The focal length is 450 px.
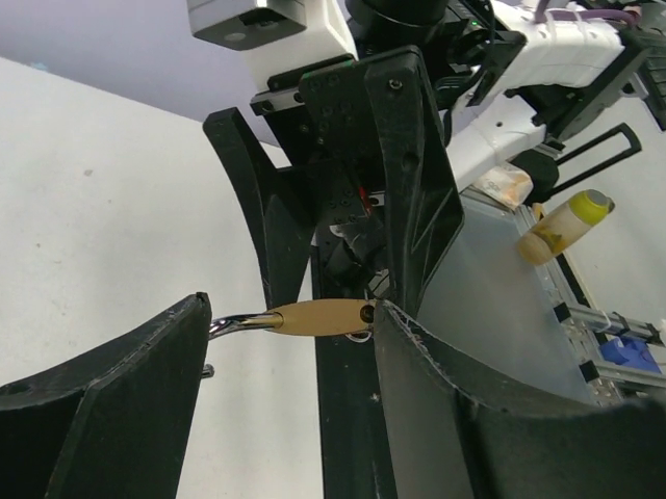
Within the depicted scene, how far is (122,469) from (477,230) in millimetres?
916

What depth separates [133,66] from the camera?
69.9cm

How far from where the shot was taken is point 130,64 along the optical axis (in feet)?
2.285

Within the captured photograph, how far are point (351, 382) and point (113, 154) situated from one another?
0.445 meters

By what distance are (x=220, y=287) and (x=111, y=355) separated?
0.479m

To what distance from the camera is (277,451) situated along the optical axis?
1.534 feet

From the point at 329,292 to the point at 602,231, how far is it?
93.80 inches

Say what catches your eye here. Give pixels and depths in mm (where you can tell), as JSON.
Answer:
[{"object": "lock", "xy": [325, 316], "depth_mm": 220}, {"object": "shackle", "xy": [231, 323]}]

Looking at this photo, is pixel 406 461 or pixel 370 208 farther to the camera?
pixel 370 208

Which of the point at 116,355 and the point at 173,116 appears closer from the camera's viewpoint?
the point at 116,355

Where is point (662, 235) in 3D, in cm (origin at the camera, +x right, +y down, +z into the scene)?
(157.5, -6.7, 224.1)

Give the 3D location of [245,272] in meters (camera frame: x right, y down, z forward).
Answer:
(-0.117, 0.031, 0.590)

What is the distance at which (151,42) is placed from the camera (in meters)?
0.674

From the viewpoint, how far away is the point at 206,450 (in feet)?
1.428

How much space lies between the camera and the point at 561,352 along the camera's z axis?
80.9cm

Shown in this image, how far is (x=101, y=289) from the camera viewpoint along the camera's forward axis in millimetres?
483

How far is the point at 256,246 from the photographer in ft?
0.804

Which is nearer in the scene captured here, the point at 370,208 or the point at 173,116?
the point at 370,208
